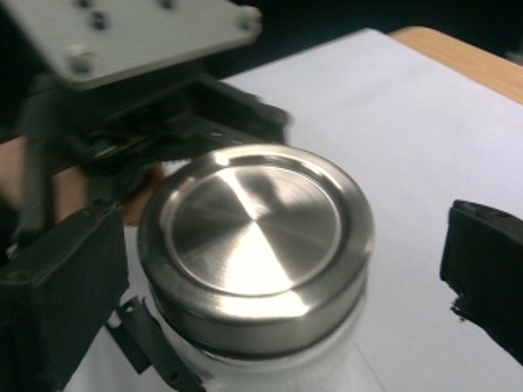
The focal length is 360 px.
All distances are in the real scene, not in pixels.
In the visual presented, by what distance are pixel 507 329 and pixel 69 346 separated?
9.1cm

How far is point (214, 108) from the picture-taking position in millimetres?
185

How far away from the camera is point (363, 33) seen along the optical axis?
55.2 centimetres

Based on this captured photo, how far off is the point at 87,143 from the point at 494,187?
1.064 feet

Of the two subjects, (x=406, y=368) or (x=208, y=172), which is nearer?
(x=208, y=172)

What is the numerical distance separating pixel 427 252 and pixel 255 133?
0.592ft

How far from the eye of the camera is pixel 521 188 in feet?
1.020

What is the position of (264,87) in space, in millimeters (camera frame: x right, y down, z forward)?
(3, -147, 480)

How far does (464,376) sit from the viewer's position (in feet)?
0.718

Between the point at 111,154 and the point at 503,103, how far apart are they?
41.4 centimetres

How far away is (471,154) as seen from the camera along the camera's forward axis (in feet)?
1.140

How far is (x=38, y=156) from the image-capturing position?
0.153 m

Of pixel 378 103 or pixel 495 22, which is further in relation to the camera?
pixel 495 22

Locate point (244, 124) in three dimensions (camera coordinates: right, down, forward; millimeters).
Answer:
(-9, -37, 187)

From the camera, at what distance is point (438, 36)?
551 millimetres

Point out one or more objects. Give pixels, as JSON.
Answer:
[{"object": "lid", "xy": [257, 237]}]

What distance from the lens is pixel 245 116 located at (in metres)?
0.185

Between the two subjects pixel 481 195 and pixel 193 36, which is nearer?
pixel 193 36
